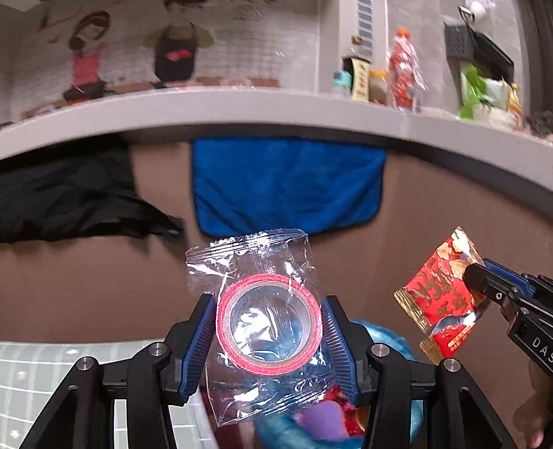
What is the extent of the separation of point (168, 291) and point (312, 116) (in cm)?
40.5

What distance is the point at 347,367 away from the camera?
75 millimetres

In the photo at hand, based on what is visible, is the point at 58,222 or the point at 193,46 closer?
the point at 58,222

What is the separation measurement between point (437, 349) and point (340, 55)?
0.818m

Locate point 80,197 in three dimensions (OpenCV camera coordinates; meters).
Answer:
(-0.332, -0.049, 0.336)

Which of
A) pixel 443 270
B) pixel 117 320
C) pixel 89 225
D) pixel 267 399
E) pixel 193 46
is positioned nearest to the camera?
pixel 267 399

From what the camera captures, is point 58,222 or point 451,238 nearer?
point 451,238

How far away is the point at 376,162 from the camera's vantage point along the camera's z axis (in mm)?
430

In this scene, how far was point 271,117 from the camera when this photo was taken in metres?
0.350

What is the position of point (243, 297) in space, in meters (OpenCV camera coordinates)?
(-0.016, 0.035, 0.119)

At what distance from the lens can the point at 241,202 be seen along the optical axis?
39.8cm

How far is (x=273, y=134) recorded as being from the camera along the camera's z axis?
15.09 inches

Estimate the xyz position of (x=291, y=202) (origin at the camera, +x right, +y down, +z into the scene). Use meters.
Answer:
(0.025, -0.036, 0.423)

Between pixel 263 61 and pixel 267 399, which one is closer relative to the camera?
pixel 267 399

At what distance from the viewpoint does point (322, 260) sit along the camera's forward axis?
0.502 m

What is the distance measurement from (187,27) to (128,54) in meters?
0.238

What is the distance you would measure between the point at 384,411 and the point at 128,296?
0.515 metres

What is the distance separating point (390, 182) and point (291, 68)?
0.640m

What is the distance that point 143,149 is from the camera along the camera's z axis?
13.47 inches

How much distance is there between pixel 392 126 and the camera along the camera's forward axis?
1.299 ft

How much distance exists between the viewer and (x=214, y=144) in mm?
359

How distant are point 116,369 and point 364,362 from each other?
83 mm

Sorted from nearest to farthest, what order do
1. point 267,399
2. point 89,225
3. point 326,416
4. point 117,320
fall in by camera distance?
point 267,399
point 326,416
point 89,225
point 117,320
